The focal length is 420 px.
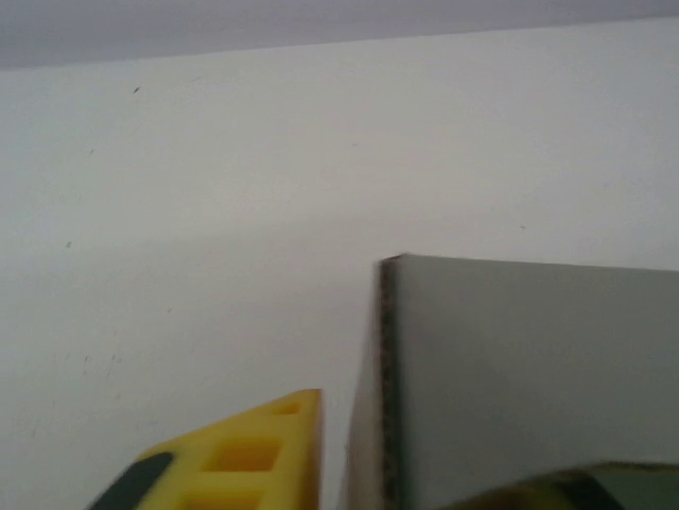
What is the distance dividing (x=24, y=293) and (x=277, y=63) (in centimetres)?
25.7

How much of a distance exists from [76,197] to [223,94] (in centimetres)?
13.3

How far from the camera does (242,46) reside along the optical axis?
1.200 feet

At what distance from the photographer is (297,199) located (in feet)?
0.75

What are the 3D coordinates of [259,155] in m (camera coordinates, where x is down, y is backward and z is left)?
(-0.061, -0.254, 0.047)

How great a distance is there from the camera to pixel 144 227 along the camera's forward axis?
0.21 m

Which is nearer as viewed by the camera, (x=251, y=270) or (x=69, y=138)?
(x=251, y=270)

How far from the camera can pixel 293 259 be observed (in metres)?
0.20

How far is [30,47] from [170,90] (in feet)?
0.42

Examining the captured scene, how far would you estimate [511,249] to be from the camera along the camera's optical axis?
0.705 feet

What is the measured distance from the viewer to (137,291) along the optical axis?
7.12 inches

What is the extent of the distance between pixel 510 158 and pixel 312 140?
0.13 m

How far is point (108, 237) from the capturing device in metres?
0.20

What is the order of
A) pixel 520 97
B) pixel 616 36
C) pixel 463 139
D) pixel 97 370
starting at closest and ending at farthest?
1. pixel 97 370
2. pixel 463 139
3. pixel 520 97
4. pixel 616 36

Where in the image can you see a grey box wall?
(530, 362)

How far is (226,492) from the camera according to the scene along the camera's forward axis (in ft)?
0.19

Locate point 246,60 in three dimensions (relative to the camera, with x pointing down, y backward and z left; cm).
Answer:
(-16.2, -34.5, 7.5)

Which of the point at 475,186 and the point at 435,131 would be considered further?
the point at 435,131
